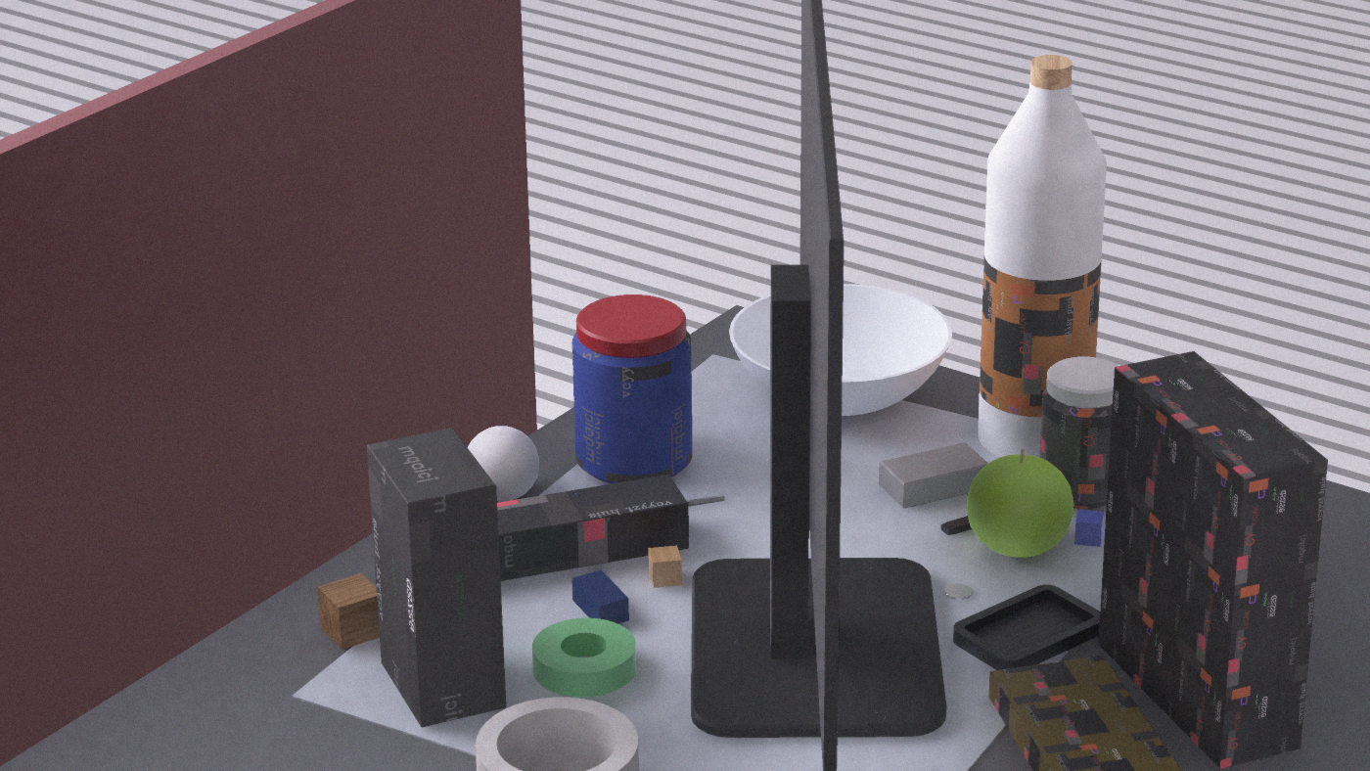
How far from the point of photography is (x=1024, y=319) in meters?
2.295

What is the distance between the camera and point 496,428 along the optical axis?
2.289 m

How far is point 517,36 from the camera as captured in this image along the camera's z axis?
2.644 meters

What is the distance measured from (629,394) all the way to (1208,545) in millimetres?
513

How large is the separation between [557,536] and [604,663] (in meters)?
0.159

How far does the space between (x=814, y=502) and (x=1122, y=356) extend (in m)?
2.298

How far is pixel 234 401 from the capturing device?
8.075 feet

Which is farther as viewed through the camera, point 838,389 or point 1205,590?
point 1205,590

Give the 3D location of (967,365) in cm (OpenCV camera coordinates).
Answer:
(38.5, -2.7, 417.6)

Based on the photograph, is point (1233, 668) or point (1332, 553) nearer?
point (1233, 668)

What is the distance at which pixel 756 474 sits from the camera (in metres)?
2.337

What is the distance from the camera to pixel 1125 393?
6.591 feet

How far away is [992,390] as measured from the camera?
2340 mm

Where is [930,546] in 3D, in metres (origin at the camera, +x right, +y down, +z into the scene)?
(0.179, 0.118, 2.237)

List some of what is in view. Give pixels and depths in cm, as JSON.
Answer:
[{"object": "box", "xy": [1210, 556], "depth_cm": 193.9}, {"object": "bottle", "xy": [1038, 256], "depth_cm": 226.8}]

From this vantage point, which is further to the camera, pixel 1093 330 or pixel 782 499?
pixel 1093 330

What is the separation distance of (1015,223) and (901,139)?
8.669 ft

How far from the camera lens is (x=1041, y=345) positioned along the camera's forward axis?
230.1cm
